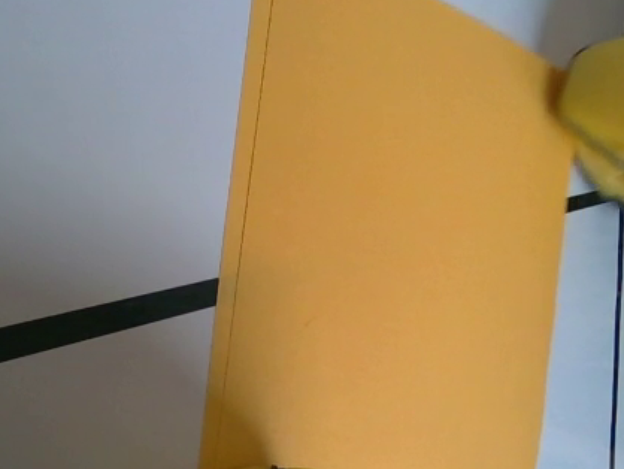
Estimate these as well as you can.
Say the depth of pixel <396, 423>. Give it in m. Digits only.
0.113
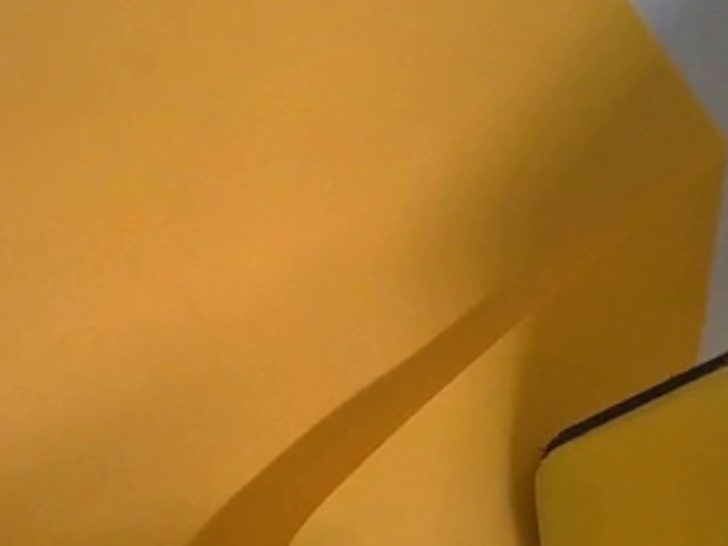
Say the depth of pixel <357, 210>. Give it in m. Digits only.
0.105
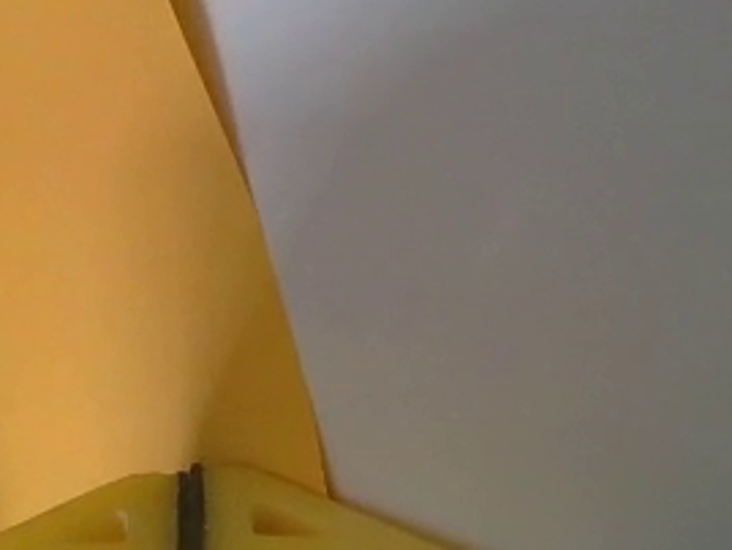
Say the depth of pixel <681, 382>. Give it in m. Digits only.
0.066
